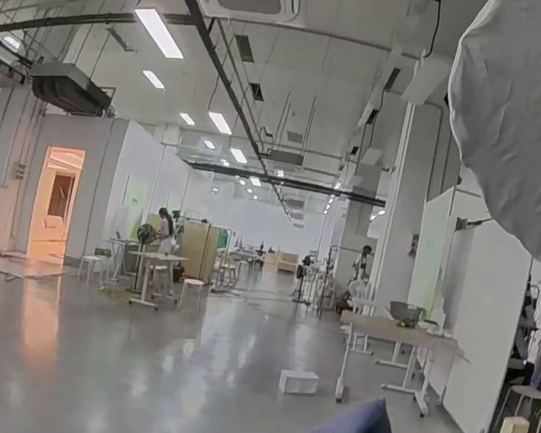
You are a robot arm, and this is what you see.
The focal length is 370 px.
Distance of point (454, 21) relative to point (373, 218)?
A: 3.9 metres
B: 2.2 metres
A

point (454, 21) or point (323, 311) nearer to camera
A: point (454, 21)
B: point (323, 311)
A

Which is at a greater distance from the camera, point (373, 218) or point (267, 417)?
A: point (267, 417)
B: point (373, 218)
B

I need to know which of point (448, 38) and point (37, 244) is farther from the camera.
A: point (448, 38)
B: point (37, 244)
B

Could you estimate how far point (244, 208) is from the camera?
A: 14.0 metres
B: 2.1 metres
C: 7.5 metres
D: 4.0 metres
C

